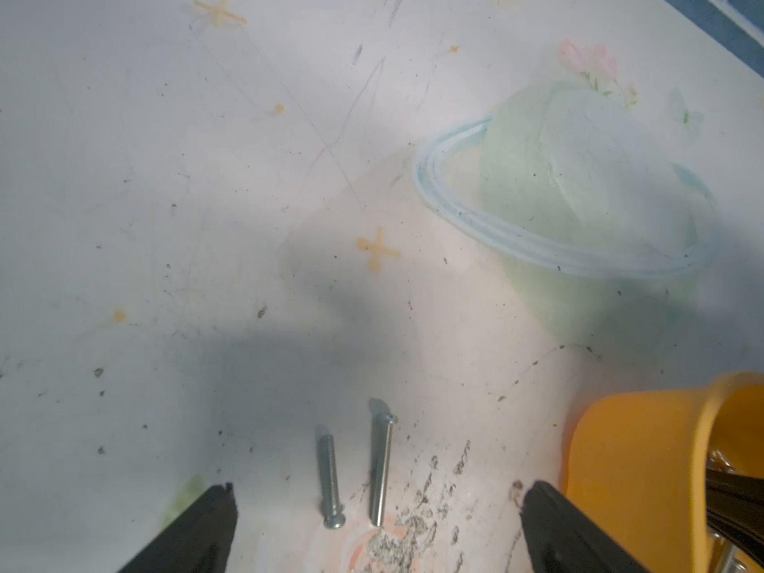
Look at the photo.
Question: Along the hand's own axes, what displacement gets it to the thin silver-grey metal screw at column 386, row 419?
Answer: 0.4cm to the right, 2.5cm down, 4.9cm forward

